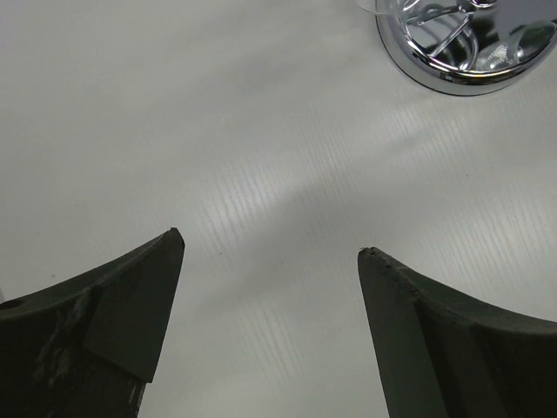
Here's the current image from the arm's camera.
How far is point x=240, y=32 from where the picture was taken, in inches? Approximately 10.8 inches.
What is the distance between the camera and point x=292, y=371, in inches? Approximately 11.1 inches.
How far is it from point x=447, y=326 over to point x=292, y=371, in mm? Approximately 235 millimeters.
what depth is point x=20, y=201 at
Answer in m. Approximately 0.283 meters.
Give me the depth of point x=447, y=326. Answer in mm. Approximately 74 millimeters.
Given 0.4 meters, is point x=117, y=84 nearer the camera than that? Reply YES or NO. YES.
